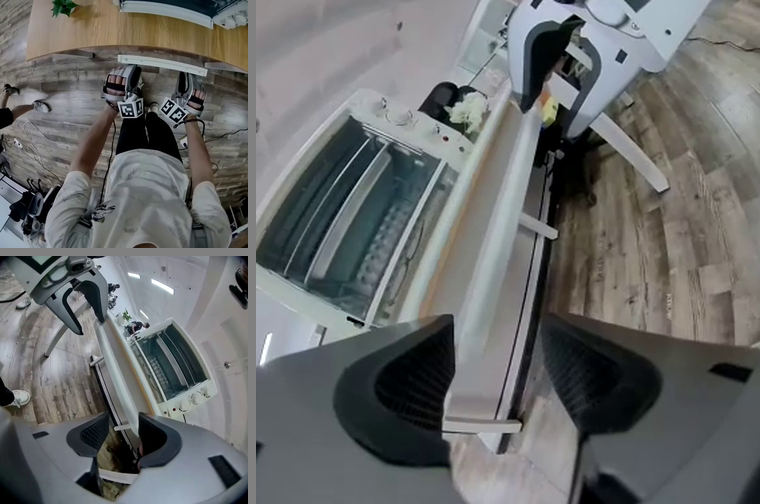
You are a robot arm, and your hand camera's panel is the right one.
Please tell me the depth of point column 589, row 166 as seen from the camera. Give it in cm.
121.2

Which one's nearer, point column 435, row 114 or point column 390, row 220?
point column 390, row 220

Tell me how much more distant point column 569, row 221 is than point column 342, row 178. Give it in cm.
95.8

Estimate depth: point column 364, row 135. Give it in cm.
31.2

Is point column 456, row 154 less than 50 centimeters from the camera? Reply YES or NO.
YES.

Judging from the image, how far is point column 364, row 135 from point column 589, row 166, in cm?
127.8

How far is point column 342, row 178 to point column 390, row 220, in cm?
23.6

